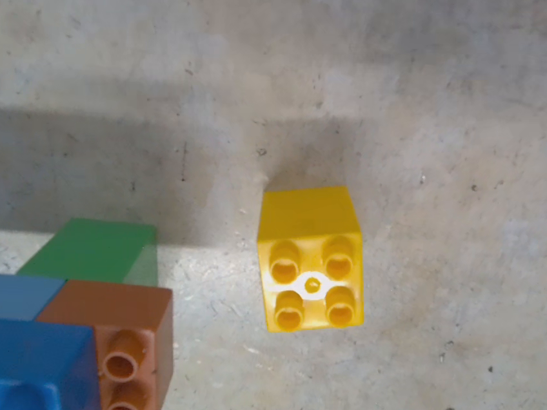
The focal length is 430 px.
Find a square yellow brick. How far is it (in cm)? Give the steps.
Pixel: (309, 244)
Endpoints: (305, 190), (316, 328)
Span in pixels = √((316 − 305)² + (328 − 190)²) = 138 px
True span ≈ 4.5 cm
Distance = focal length × true span / span in pixels = 430 × 4.5 / 138 = 14.0 cm
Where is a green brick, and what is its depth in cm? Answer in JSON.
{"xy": [108, 251], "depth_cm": 15.0}
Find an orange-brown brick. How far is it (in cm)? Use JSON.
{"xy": [129, 313], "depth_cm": 12.3}
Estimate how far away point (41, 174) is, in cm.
15.9
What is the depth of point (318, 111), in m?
0.15
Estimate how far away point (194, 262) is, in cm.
17.5
